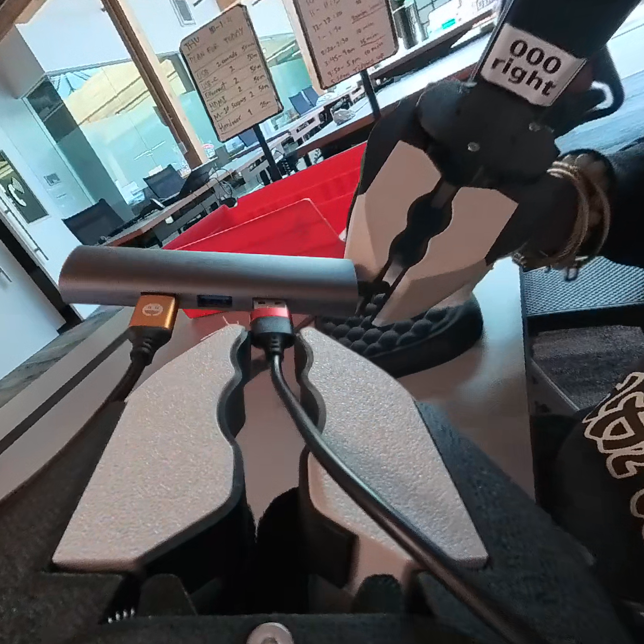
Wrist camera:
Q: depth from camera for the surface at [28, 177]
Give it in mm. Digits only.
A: 4743
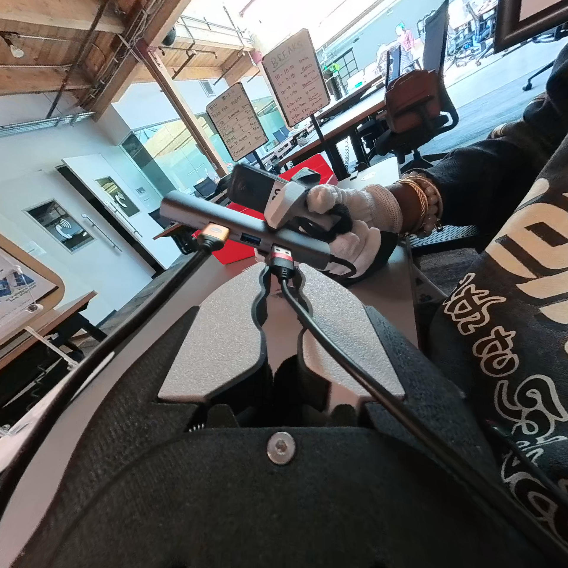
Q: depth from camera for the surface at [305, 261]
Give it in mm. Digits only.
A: 166
